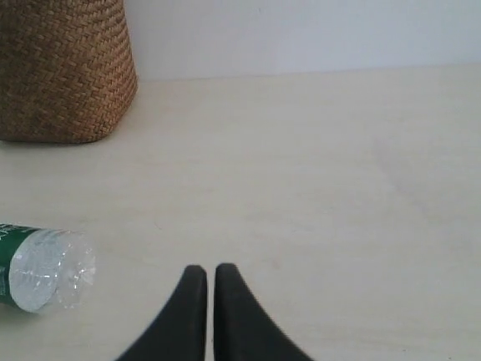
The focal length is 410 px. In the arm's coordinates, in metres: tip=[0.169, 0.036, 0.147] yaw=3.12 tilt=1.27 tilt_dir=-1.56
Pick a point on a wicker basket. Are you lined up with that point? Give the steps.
Wicker basket: pixel (48, 64)
Going straight down, the gripper lands: below the picture
Gap right in the picture ≈ -0.185 m
Gap up in the picture ≈ 0.366 m
Picture right, in the arm's axes = (cos(yaw), sin(yaw)) = (cos(3.12), sin(3.12)) = (-1.000, 0.022)
Picture up, in the arm's axes = (-sin(yaw), cos(yaw)) = (-0.022, -1.000)
Move = gap right × picture right + gap up × picture up = -0.185 × (-1.000, 0.022) + 0.366 × (-0.022, -1.000) = (0.177, -0.370) m
Target = tip + move = (0.169, 0.036) + (0.177, -0.370) = (0.346, -0.334) m
Distance to move = √(0.177² + (-0.370)²) = 0.410 m
Lined up (within 0.02 m)? 0.410 ≥ 0.02, so no
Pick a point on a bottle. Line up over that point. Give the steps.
Bottle: pixel (31, 269)
Going straight down, the gripper lands: below the picture
Gap right in the picture ≈ -0.138 m
Gap up in the picture ≈ 0.118 m
Picture right, in the arm's axes = (cos(yaw), sin(yaw)) = (cos(3.12), sin(3.12)) = (-1.000, 0.022)
Picture up, in the arm's axes = (-sin(yaw), cos(yaw)) = (-0.022, -1.000)
Move = gap right × picture right + gap up × picture up = -0.138 × (-1.000, 0.022) + 0.118 × (-0.022, -1.000) = (0.135, -0.121) m
Target = tip + move = (0.169, 0.036) + (0.135, -0.121) = (0.304, -0.085) m
Distance to move = √(0.135² + (-0.121)²) = 0.181 m
Lined up to begin with (within 0.02 m)? 0.181 ≥ 0.02, so no
